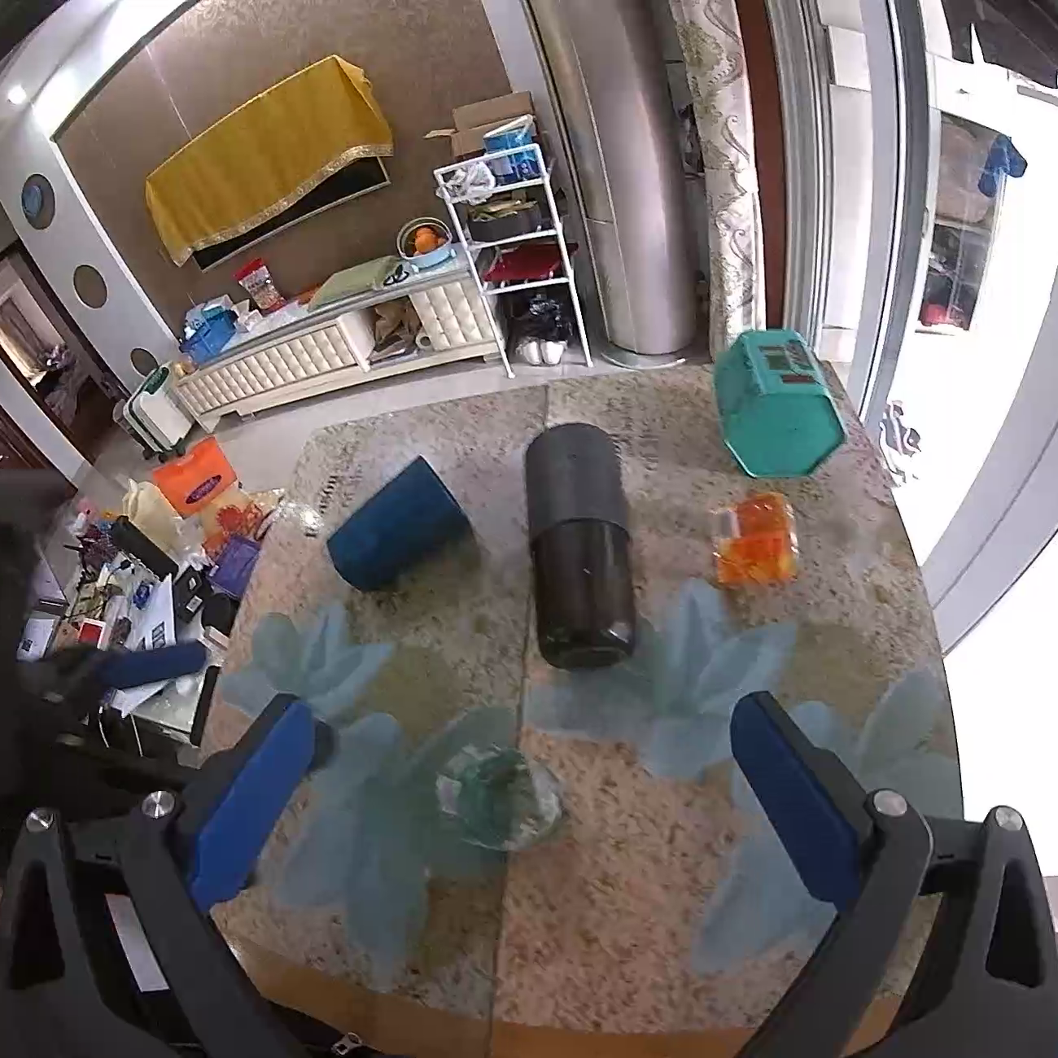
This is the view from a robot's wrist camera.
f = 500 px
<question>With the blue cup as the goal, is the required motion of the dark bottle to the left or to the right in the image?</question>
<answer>left</answer>
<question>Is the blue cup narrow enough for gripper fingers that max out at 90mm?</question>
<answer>Yes.</answer>
